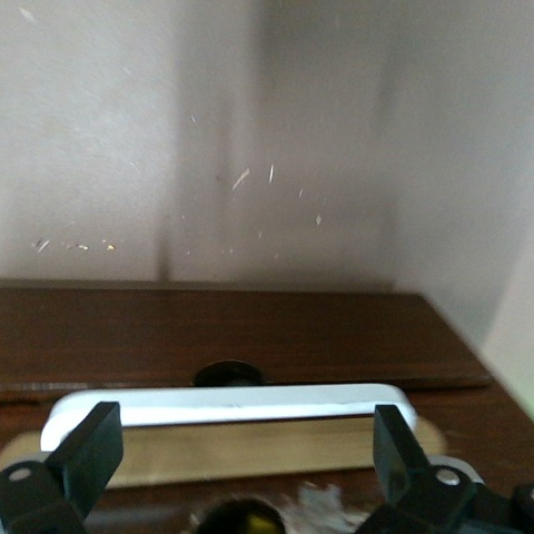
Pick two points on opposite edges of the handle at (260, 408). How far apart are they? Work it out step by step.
True size ≈ 16.0 cm
Edge pixels: (46, 422), (407, 399)
Apparent size = √((407 - 46)² + (422 - 399)²) = 362 px
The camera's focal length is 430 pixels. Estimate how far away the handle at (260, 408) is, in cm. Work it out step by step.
Depth = focal length × true size / apparent size = 430 × 16.0 / 362 = 19.0 cm
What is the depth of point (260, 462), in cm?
19.3
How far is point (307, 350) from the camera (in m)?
0.27
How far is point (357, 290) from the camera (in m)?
0.36
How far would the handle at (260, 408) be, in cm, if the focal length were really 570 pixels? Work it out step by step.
Depth = focal length × true size / apparent size = 570 × 16.0 / 362 = 25.2 cm
